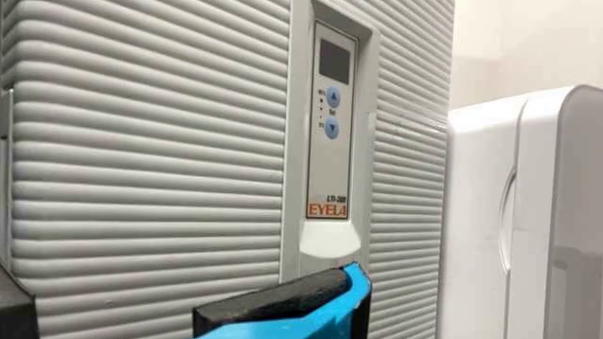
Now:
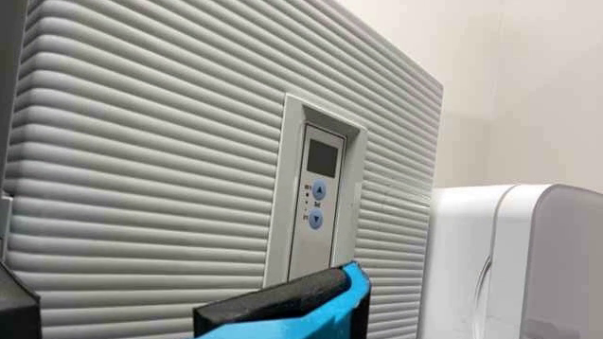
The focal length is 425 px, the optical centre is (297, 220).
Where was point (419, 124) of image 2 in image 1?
[433, 33]
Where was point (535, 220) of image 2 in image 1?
[561, 123]
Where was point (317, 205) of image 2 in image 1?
[332, 112]
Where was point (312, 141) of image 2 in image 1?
[323, 41]
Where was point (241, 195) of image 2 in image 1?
[253, 94]
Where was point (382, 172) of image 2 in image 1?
[397, 82]
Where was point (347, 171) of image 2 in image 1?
[361, 78]
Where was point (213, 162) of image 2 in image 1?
[220, 54]
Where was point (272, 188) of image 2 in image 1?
[284, 90]
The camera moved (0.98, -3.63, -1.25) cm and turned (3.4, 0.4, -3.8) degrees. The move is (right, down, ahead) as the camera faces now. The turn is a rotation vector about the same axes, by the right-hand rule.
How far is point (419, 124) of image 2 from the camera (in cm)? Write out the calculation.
Match in image 1: (433, 33)
Lens distortion: small
Corrected for the turn = (433, 33) rotated by (-3.4, -0.4, 3.8) degrees = (438, 72)
Shift in y = 72 - 124 = -52 px
Pixels from centre = 72 - 220 = -148 px
Depth = (focal length · move down - pixels from centre · move ahead) / shift = (425 · (-3.63) - (-148) · (-1.25)) / (-52) = (-1542.75 - 185) / (-52) = -1727.75 / (-52) = 33.2 cm
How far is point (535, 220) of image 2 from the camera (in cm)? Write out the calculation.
Match in image 1: (561, 123)
Lens distortion: small
Corrected for the turn = (561, 123) rotated by (-3.4, -0.4, 3.8) degrees = (559, 167)
Shift in y = 167 - 220 = -53 px
Pixels from centre = 167 - 220 = -53 px
Depth = (focal length · move down - pixels from centre · move ahead) / shift = (425 · (-3.63) - (-53) · (-1.25)) / (-53) = (-1542.75 - 66.25) / (-53) = -1609 / (-53) = 30.4 cm
